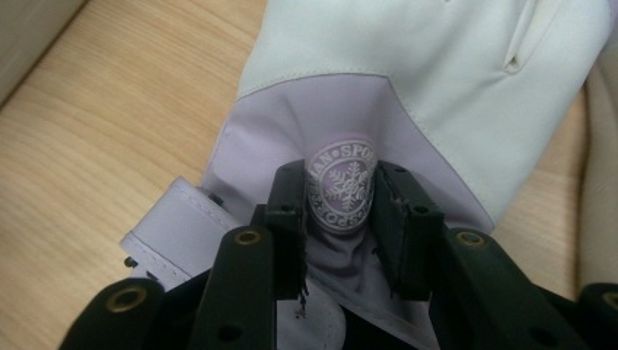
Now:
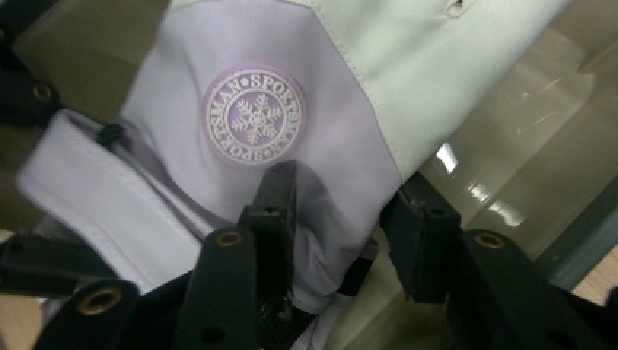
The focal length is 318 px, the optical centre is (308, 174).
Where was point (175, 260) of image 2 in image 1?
out of view
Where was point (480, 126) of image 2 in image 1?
out of view
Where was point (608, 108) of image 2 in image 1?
out of view
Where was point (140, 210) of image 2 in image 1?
out of view
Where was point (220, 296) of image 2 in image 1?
on the gripper
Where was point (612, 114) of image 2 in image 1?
out of view
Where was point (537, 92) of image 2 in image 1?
out of view
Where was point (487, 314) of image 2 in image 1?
on the gripper
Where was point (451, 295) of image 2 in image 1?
on the gripper
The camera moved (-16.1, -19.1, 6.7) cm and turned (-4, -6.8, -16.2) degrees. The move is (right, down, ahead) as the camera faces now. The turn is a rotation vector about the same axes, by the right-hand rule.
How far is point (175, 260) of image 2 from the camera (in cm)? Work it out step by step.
In image 1: out of view, so can't triangulate
Depth ≈ 8.3 cm
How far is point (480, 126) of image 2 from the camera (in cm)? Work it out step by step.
In image 1: out of view, so can't triangulate
Depth ≈ 16.0 cm
